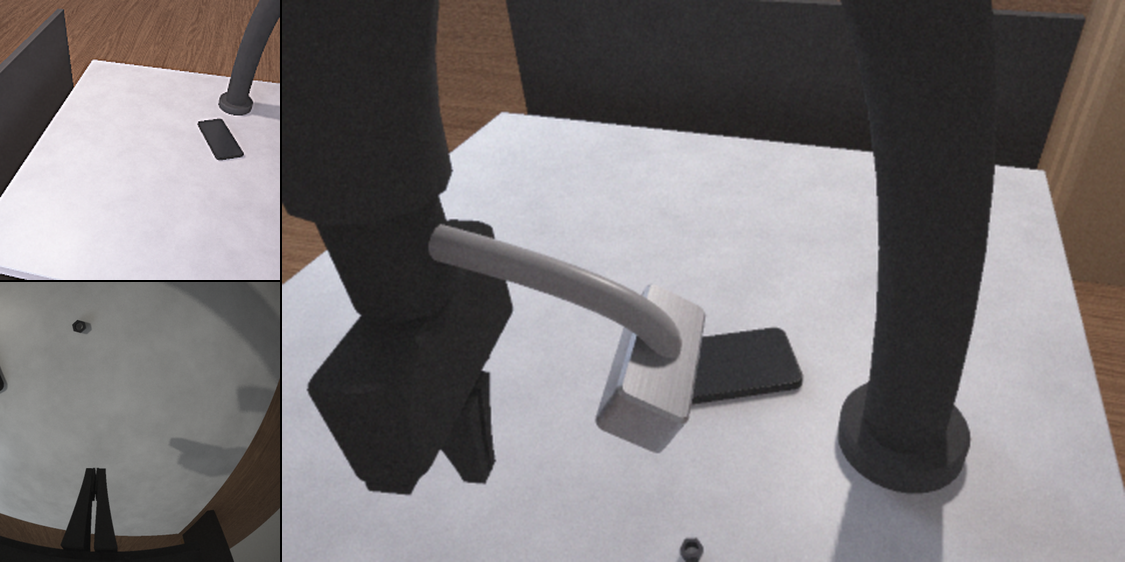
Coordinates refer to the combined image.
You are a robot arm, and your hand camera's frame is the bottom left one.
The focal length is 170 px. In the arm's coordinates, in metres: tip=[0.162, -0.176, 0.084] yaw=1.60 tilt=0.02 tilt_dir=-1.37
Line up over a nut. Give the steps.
Nut: pixel (76, 323)
Going straight down, the gripper lands at: (102, 413)
Offset right in the image ≈ -0.027 m
Offset up in the image ≈ 0.109 m
Image right, in the arm's axes = (cos(yaw), sin(yaw)) = (cos(1.60), sin(1.60)) = (-0.029, 1.000)
Image up, in the arm's axes = (-sin(yaw), cos(yaw)) = (-1.000, -0.029)
Move = offset right × image right + offset up × image up = -0.027 × (-0.029, 1.000) + 0.109 × (-1.000, -0.029) = (-0.108, -0.030) m
Goal = tip + move = (0.162, -0.176) + (-0.108, -0.030) = (0.054, -0.206) m
Length of the move = √((-0.108)² + (-0.030)²) = 0.112 m
Lined up to begin with (within 0.02 m)? 0.112 ≥ 0.02, so no
